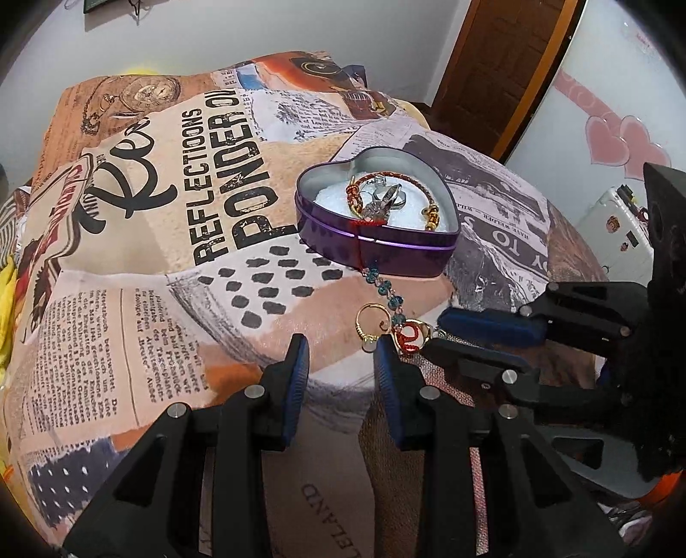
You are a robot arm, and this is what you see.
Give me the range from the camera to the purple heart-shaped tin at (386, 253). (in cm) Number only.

14.2

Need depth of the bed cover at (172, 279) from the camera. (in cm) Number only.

13.0

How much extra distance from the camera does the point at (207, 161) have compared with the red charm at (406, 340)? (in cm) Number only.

6.2

